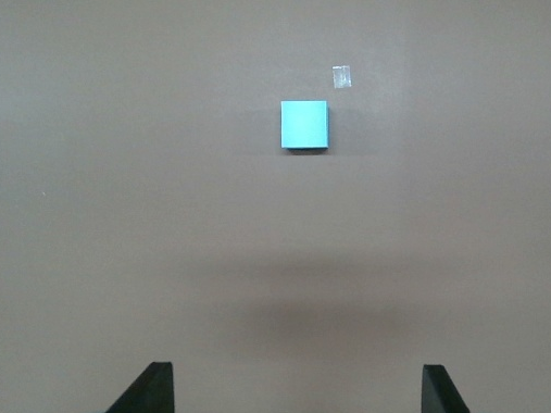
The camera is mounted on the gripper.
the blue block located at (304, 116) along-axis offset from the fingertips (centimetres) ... 40.8
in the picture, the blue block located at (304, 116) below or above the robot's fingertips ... above
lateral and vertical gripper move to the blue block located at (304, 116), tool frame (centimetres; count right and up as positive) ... [-1.9, 15.5]
